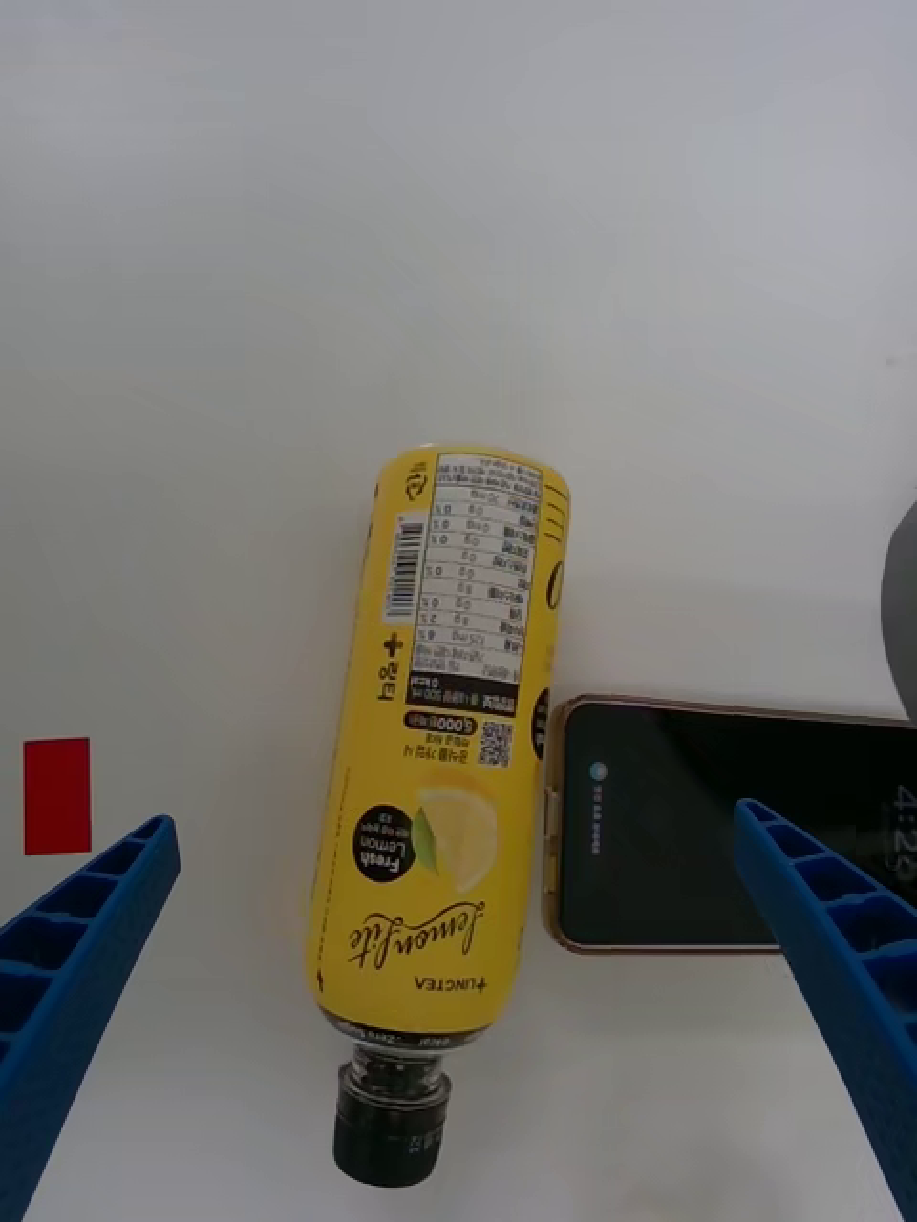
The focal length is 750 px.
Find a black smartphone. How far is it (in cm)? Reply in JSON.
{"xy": [673, 825], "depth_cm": 24.2}
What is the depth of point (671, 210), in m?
0.327
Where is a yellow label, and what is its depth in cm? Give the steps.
Pixel: (449, 764)
Opposite edges: (403, 1031), (473, 447)
Size in the image = √((473 − 403)² + (1031 − 447)²) = 588 px
Actual size ≈ 15.9 cm
Distance from the camera = focal length × actual size ÷ size in the image = 750 × 15.9 ÷ 588 = 20.3 cm
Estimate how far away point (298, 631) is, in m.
0.260
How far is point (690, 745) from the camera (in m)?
0.248
